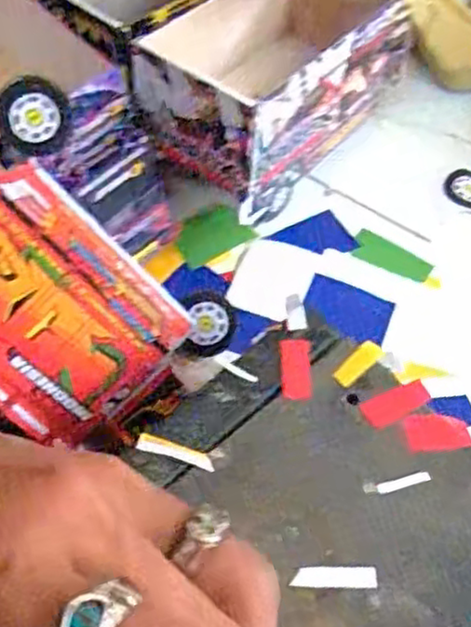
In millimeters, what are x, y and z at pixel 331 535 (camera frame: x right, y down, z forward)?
(53, 122, 373)

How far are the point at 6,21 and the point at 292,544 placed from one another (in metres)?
0.55

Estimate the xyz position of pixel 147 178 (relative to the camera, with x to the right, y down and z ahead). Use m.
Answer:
(-0.077, -0.119, 0.645)

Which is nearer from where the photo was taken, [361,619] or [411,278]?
[361,619]

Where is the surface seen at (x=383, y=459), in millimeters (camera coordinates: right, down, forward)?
(86, 85, 399)

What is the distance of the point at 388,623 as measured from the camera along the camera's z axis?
347mm

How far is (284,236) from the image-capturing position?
0.75 m

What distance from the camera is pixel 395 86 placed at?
0.85 meters

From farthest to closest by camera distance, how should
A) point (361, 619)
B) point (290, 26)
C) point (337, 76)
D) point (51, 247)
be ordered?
1. point (290, 26)
2. point (337, 76)
3. point (51, 247)
4. point (361, 619)

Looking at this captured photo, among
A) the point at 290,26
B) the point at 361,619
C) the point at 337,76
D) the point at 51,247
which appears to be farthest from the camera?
the point at 290,26

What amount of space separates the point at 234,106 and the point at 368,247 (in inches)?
8.90

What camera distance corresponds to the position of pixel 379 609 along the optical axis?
1.150 feet

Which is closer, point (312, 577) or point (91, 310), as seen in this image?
point (312, 577)

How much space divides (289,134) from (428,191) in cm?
21.2

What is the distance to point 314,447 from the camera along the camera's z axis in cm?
40.4

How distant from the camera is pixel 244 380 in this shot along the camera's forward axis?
0.42 m

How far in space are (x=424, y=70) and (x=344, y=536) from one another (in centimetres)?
72.0

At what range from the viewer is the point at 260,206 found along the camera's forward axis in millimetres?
680

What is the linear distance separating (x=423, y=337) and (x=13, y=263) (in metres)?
0.40

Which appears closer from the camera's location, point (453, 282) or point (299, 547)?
point (299, 547)

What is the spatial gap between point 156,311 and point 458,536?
252 millimetres

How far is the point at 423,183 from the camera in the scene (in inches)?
31.00

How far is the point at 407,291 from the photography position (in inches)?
28.13
